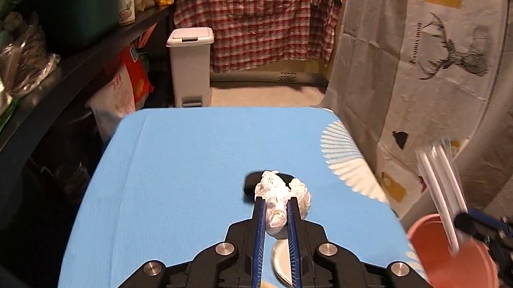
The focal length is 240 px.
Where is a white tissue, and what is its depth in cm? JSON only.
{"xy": [271, 188], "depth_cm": 13.1}
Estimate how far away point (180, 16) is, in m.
0.91
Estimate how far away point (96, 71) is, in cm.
32.0
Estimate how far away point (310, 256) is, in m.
0.08
